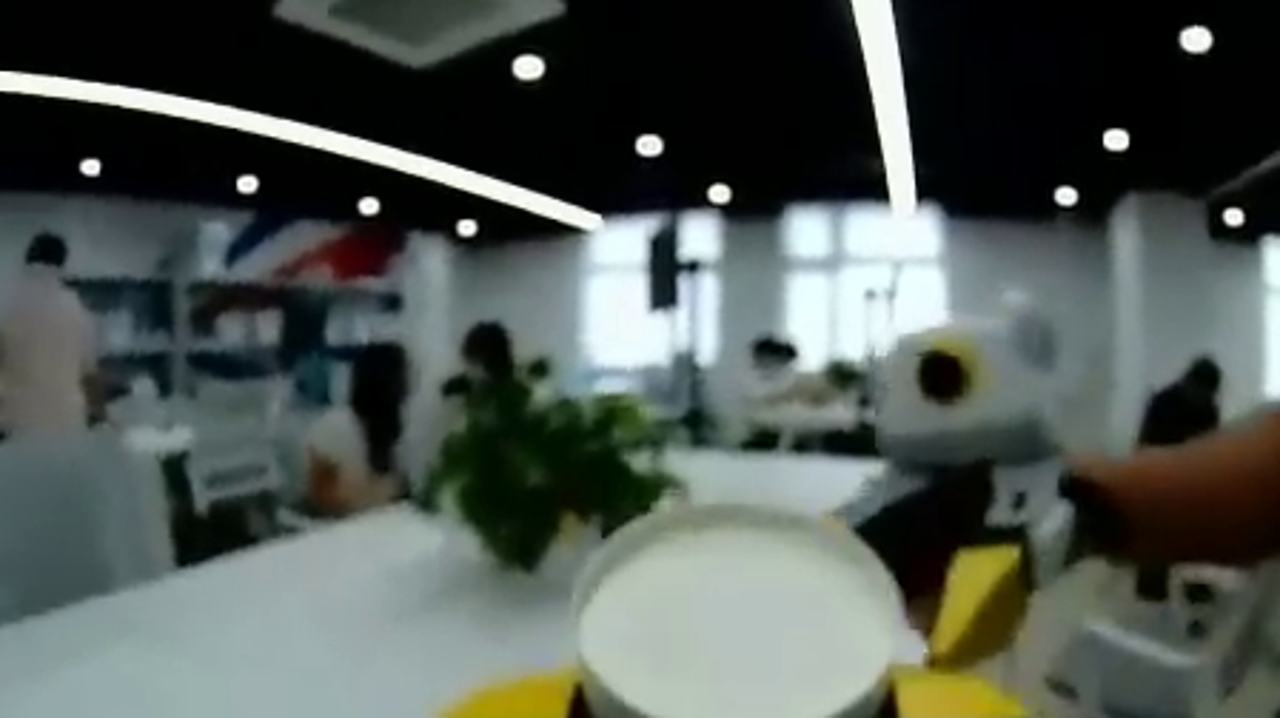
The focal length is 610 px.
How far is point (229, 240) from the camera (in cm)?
388.7
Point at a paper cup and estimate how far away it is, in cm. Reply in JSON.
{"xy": [734, 622], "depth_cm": 8.8}
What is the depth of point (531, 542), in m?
0.820
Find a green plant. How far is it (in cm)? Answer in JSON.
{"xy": [537, 465], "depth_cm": 77.5}
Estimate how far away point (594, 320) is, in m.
6.091
